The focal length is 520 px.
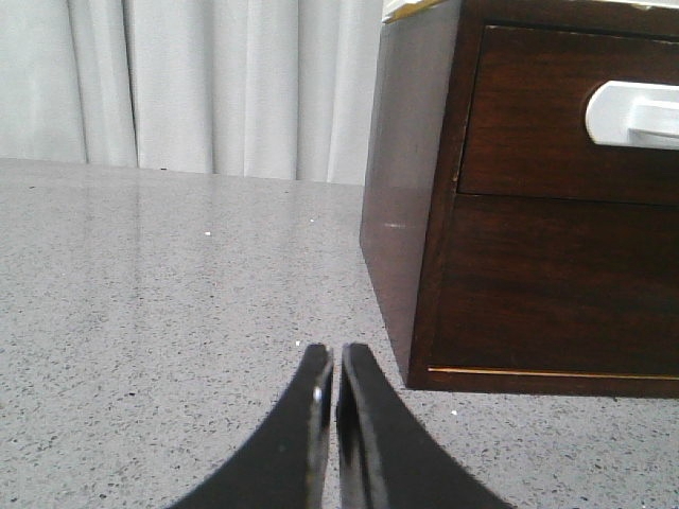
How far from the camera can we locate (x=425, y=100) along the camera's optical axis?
28.9 cm

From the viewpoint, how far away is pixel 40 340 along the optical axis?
0.321 metres

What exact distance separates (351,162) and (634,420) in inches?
21.73

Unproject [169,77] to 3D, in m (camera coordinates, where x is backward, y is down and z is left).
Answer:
(-0.722, -0.213, 0.234)

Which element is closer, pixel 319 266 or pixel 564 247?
pixel 564 247

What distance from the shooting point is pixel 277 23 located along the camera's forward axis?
0.705m

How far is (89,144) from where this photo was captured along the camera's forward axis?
0.756 metres

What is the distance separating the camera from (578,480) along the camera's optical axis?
0.247 m

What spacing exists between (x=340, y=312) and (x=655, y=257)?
0.204 meters

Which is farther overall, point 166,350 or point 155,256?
point 155,256

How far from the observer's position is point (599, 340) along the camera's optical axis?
0.301m

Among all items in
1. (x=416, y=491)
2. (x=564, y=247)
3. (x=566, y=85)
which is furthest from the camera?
(x=564, y=247)

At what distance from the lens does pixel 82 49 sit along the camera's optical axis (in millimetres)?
711

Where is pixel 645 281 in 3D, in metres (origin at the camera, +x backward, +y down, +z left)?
(-0.290, 0.026, -0.168)

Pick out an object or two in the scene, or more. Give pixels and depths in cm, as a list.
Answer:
- white handle (638, 113): 25.1 cm

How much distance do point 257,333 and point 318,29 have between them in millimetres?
513

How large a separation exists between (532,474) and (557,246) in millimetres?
114

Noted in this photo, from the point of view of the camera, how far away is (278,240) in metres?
0.527
